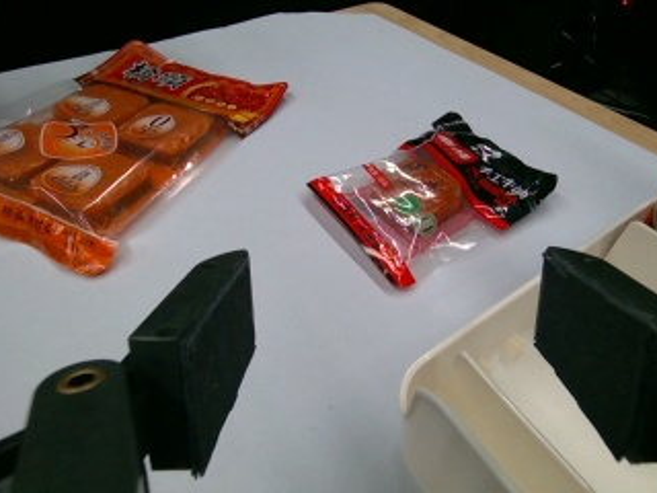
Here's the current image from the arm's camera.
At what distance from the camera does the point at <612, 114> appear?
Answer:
44 centimeters
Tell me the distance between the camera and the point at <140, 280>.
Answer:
28 centimeters
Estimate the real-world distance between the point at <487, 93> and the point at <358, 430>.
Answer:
36 centimeters
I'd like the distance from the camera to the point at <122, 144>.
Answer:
35 centimeters
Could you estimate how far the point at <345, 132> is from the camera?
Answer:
39 centimeters
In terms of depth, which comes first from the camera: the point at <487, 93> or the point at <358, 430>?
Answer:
The point at <358, 430>
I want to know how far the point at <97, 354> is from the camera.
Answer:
25 centimeters
